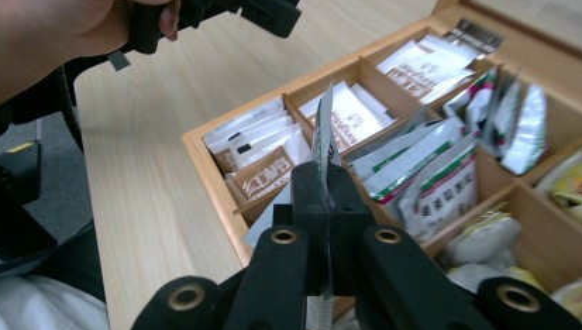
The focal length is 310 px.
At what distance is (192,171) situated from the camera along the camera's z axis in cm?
29.5

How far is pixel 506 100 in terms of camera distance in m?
0.191

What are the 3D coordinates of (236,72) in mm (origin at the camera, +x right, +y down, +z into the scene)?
(-67, -113, 373)

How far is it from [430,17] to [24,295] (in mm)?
420

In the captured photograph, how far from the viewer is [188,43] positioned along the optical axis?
0.425m

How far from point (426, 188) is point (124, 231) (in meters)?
0.246

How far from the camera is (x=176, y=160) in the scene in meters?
0.305

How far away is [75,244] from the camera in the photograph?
33.3 centimetres

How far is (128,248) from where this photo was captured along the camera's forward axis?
25.6 centimetres

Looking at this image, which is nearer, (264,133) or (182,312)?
(182,312)

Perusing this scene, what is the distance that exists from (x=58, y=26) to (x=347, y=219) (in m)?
0.253

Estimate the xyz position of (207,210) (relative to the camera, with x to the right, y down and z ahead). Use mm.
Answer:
(-73, 40, 266)

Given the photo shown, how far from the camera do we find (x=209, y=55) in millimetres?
401

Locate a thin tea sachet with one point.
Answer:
(323,130)

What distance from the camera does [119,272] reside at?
0.244 metres

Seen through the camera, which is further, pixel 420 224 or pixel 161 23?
pixel 161 23

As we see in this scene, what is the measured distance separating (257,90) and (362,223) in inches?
11.49

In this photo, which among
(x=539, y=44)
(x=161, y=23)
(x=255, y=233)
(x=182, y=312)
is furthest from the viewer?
(x=161, y=23)
